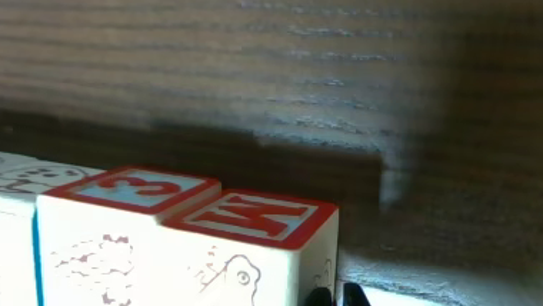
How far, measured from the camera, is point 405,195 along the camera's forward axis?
0.333ft

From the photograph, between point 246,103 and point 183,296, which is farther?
point 246,103

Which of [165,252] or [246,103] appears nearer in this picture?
[165,252]

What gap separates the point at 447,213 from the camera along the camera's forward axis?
98mm

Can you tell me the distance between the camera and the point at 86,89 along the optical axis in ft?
0.43

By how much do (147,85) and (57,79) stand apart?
29 millimetres

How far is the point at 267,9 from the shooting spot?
0.11 metres

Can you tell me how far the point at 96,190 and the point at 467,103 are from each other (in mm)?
80

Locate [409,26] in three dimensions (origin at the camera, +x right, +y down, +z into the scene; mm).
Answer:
(29, -27, 95)

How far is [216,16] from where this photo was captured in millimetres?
112

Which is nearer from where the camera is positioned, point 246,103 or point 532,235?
point 532,235

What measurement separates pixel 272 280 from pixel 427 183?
4.2 cm

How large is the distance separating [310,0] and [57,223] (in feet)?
0.23

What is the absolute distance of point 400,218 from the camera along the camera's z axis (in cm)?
10.3

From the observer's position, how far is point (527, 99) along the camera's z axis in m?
0.09

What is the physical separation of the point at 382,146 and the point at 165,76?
5.7 cm

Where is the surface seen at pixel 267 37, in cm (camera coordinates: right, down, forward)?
(0.0, -2.6, 10.8)

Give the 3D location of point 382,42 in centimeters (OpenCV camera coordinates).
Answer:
(2.4, -2.4, 9.8)

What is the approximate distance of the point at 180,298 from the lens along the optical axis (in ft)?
0.28

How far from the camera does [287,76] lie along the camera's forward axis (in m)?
0.11
